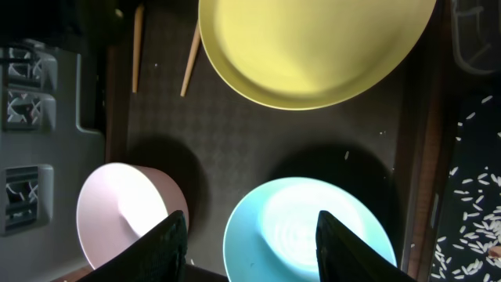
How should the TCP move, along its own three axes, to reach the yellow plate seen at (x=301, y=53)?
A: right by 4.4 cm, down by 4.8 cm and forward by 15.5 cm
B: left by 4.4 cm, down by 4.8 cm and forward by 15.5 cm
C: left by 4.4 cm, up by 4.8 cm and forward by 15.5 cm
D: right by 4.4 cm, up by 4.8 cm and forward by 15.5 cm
D

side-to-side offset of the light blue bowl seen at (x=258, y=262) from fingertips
right by 0.9 cm

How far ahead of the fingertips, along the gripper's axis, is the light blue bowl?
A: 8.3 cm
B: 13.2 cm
A

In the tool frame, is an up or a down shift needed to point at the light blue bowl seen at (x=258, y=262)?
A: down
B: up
A

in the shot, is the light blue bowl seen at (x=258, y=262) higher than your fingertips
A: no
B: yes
A

